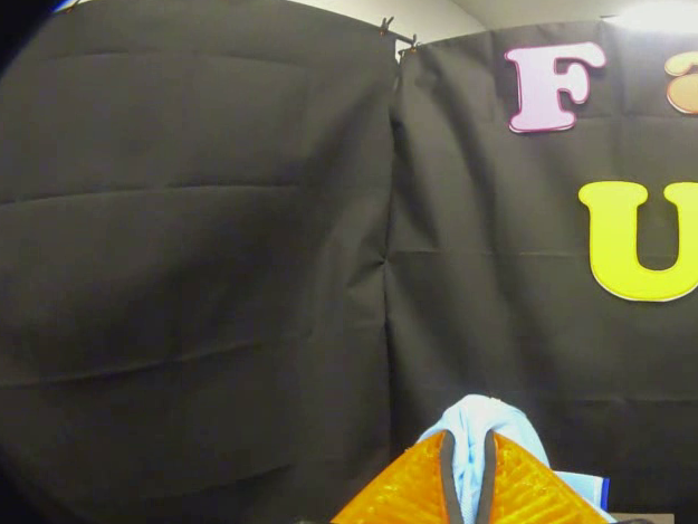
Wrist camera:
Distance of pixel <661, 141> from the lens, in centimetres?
55.7
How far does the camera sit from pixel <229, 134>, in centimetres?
73.8
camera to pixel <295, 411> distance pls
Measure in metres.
0.778
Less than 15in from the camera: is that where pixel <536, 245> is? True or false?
False
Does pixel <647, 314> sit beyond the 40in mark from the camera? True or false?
False
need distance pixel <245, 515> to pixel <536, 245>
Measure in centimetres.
108.6
